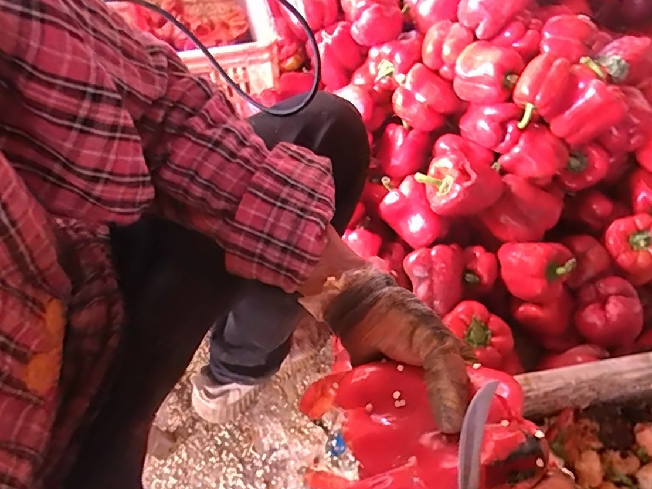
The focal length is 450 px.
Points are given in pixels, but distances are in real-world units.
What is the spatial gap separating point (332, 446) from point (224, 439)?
175 mm

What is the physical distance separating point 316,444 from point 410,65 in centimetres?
65.4

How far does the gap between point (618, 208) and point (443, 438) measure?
68.3cm

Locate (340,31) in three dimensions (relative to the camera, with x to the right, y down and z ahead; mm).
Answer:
(28, -390, 827)

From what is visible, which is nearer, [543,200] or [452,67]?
[543,200]

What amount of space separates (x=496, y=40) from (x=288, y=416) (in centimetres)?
70.7

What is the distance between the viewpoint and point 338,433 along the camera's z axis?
2.413 feet

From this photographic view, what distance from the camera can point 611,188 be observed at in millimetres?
761

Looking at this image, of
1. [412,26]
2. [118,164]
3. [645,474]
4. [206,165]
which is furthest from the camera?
[412,26]

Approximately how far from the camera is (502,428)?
246 mm

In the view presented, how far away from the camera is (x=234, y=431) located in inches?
29.48

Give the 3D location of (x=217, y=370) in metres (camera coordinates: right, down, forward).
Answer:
(-0.160, 0.188, 0.692)

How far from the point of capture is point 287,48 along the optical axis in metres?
0.958

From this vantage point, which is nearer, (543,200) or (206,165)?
(206,165)

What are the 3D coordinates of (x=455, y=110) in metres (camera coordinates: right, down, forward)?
(0.229, -0.237, 0.779)

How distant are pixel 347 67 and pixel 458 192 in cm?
35.8

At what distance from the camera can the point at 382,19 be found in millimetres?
825

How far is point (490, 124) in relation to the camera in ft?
2.346

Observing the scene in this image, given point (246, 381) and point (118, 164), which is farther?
point (246, 381)

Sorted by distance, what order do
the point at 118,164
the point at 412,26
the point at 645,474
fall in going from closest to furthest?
the point at 118,164
the point at 645,474
the point at 412,26

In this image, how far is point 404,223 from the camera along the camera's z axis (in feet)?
2.428

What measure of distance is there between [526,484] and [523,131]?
1.968 ft

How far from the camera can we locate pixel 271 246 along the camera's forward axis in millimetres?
339
